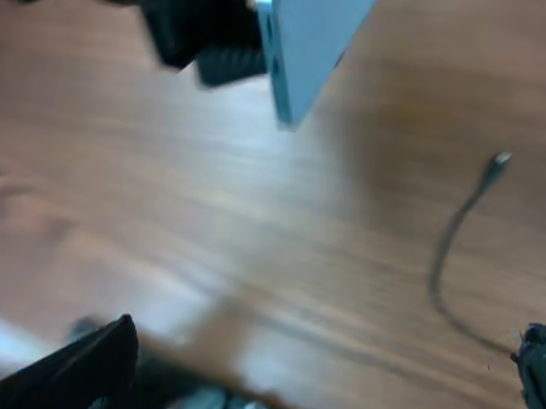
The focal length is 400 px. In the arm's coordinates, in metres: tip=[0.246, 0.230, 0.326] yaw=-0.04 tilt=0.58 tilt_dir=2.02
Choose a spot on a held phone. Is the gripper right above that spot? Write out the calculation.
Held phone: pixel (306, 31)
Going straight down, the gripper lands at: (423, 253)
Offset right in the picture ≈ -0.026 m
Offset up in the picture ≈ 0.106 m
Picture right, in the arm's axes = (cos(yaw), sin(yaw)) = (cos(-0.04), sin(-0.04)) = (0.999, -0.040)
Picture up, in the arm's axes = (-sin(yaw), cos(yaw)) = (0.040, 0.999)
Move = offset right × picture right + offset up × picture up = -0.026 × (0.999, -0.040) + 0.106 × (0.040, 0.999) = (-0.022, 0.107) m
Goal = tip + move = (0.246, 0.230) + (-0.022, 0.107) = (0.224, 0.337) m
Length of the move = √((-0.022)² + 0.107²) = 0.109 m
Lined up (within 0.02 m)? 0.109 ≥ 0.02, so no
